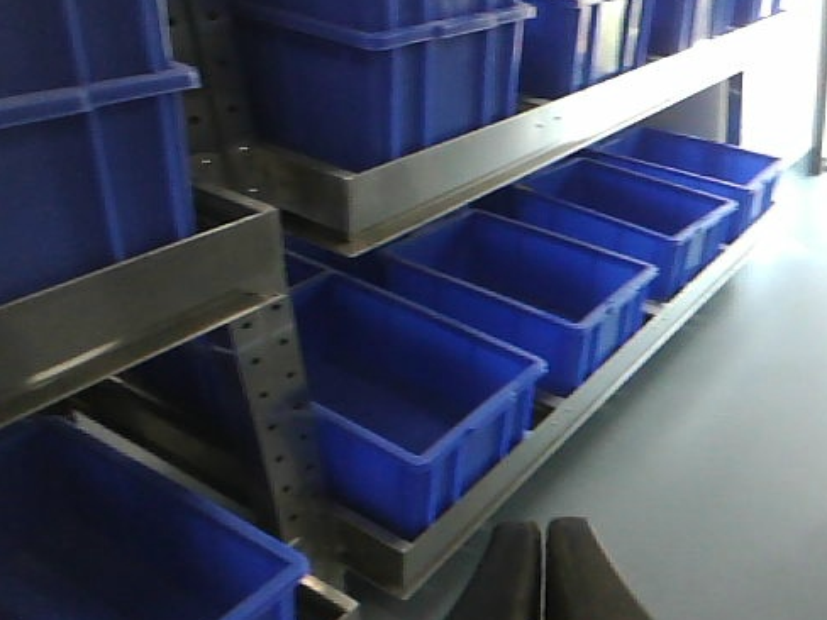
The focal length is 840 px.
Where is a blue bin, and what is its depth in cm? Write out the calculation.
Location: (558, 297)
Endpoints: (388, 258), (627, 337)
Apparent size = √((627 - 388)² + (337 - 258)²) = 252 px
True size ≈ 51.7 cm
Depth = focal length · true size / apparent size = 840 · 51.7 / 252 = 172.3 cm
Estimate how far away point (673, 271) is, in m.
1.96
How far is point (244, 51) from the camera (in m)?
0.97
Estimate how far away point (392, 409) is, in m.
1.53
